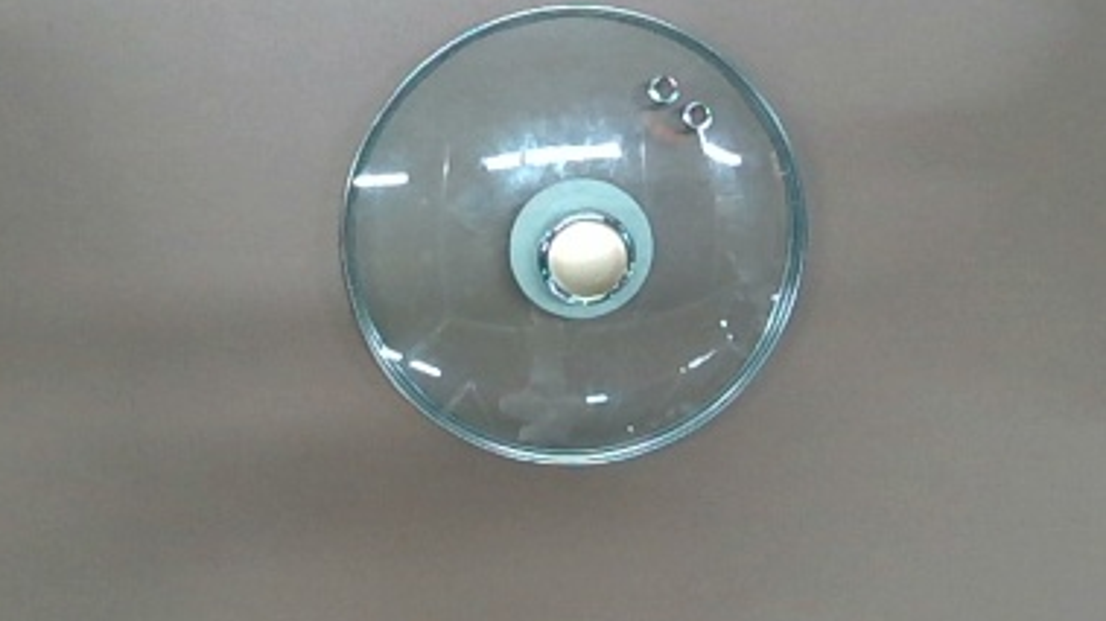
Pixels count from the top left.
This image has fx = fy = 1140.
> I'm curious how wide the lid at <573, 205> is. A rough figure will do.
Approximately 24 cm.
